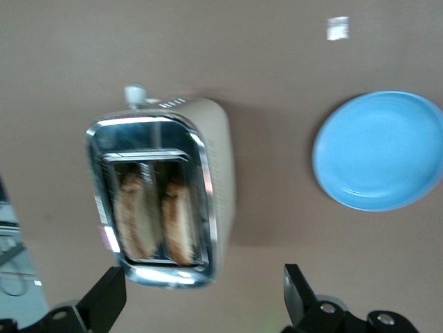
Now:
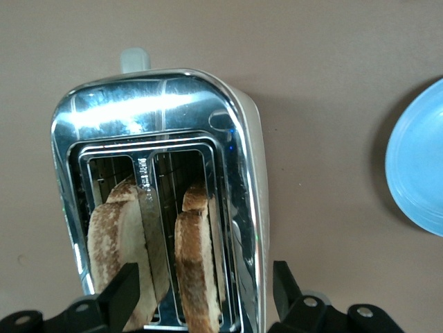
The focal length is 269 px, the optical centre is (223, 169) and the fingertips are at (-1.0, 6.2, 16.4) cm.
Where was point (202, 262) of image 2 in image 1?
[179, 223]
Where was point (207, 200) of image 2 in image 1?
[184, 189]
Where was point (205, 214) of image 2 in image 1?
[183, 197]
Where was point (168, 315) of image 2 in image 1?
[163, 254]
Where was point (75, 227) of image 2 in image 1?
[104, 202]
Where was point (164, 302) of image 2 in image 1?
[160, 248]
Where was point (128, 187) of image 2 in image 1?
[137, 181]
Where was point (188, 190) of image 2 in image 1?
[173, 182]
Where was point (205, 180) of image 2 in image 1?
[182, 177]
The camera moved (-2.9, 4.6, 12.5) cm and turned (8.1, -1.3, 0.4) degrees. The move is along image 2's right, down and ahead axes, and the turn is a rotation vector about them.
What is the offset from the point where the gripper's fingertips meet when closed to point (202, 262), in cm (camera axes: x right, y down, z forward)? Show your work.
Match in image 1: (179, 223)
Lens distortion: small, but the shift is too small to rely on once the turn is undone
Depth ≈ 16.6 cm
Right of the camera = (x - centre x) · depth / focal length = (202 - 223) · 16.6 / 269 = -1.3 cm
Down from the camera = (y - centre y) · depth / focal length = (262 - 169) · 16.6 / 269 = 5.7 cm
From the fingertips = (right, down, depth) - fingertips = (-1.3, 5.7, 16.6) - (-1.0, 6.2, 16.4) = (-0.3, -0.5, 0.2) cm
Between the fingers? yes
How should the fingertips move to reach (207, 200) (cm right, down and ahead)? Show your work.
Match in image 1: (184, 189)
Lens distortion: small
With the camera's turn undone = (184, 189) rotated by (-8.1, 1.3, -0.4) degrees = (190, 228)
Shift in y = 228 - 200 = 28 px
Pixels from centre = 228 - 169 = 59 px
Depth = (focal length · move down - pixels from centre · move ahead) / shift = (269 · 4.6 - 59 · 12.5) / 28 = (1237.4 - 737.5) / 28 = 499.9 / 28 = 17.9 cm
Right of the camera = (x - centre x) · depth / focal length = (207 - 223) · 17.9 / 269 = -1.1 cm
Down from the camera = (y - centre y) · depth / focal length = (200 - 169) · 17.9 / 269 = 2.1 cm
From the fingertips = (right, down, depth) - fingertips = (-1.1, 2.1, 17.9) - (-1.0, 6.2, 16.4) = (-0.1, -4.1, 1.5) cm
Between the fingers? no
